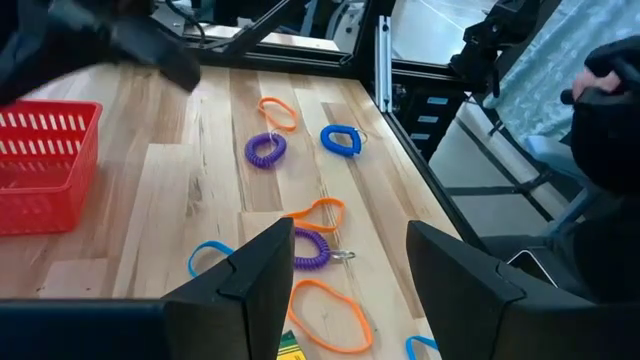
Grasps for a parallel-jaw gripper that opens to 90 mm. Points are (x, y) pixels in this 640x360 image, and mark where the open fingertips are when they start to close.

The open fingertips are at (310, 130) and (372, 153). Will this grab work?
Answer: Yes

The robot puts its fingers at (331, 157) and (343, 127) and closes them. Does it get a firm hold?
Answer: Yes

